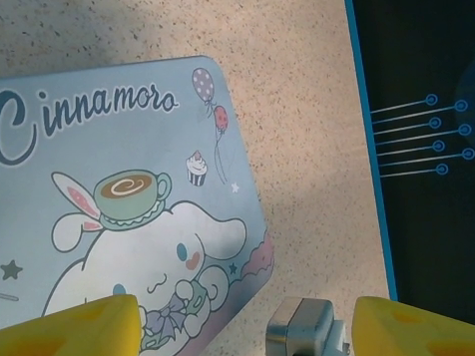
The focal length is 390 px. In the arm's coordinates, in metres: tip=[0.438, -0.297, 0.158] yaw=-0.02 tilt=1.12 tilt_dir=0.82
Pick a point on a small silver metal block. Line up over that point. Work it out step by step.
Small silver metal block: at (305, 343)
Spot straight below the gripper: (86, 303)
Offset right in the picture ≈ 0.065 m
Offset up in the picture ≈ -0.016 m
Picture right, in the arm's axes = (cos(yaw), sin(yaw)) = (cos(-0.02), sin(-0.02)) = (1.000, -0.020)
Picture up, in the arm's axes = (-sin(yaw), cos(yaw)) = (0.020, 1.000)
Move = offset right × picture right + offset up × picture up = 0.065 × (1.000, -0.020) + (-0.016) × (0.020, 1.000) = (0.065, -0.017) m
Target = tip + move = (0.438, -0.297) + (0.065, -0.017) = (0.503, -0.314) m
Distance to move = √(0.065² + (-0.017)²) = 0.067 m
Already lined up (within 0.02 m)? 0.067 ≥ 0.02, so no
